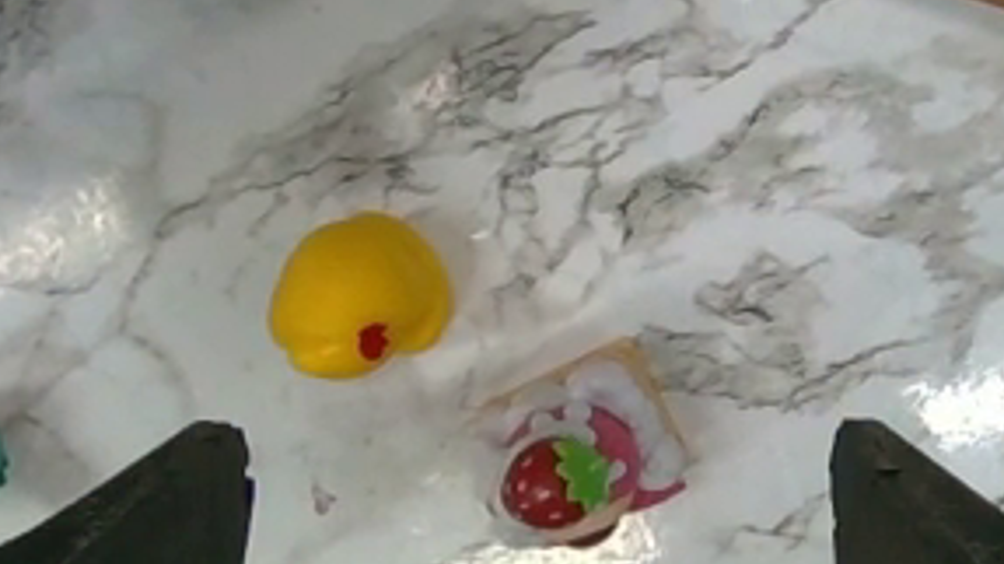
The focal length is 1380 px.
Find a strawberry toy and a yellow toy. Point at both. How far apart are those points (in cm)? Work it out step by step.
Strawberry toy: at (582, 453), depth ≈ 31.5 cm
Yellow toy: at (358, 296), depth ≈ 33.0 cm
Offset across the image ≈ 6.4 cm
Depth offset = 33.0 - 31.5 = 1.5 cm
Straight-line distance = sqrt(offset across the image^2 + depth offset^2) = sqrt(6.4^2 + 1.5^2) = 6.6 cm
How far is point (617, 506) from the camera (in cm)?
33.2
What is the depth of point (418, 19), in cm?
37.2
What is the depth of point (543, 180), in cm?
37.3
